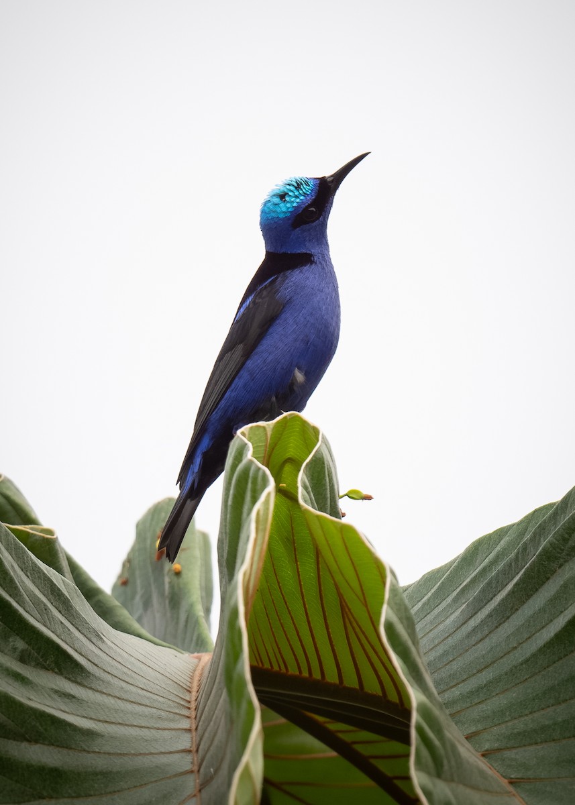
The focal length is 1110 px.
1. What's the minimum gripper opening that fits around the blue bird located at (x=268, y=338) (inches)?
1.0 in
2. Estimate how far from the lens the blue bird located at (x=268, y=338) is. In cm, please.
28.1 cm
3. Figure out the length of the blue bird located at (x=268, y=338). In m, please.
0.115 m
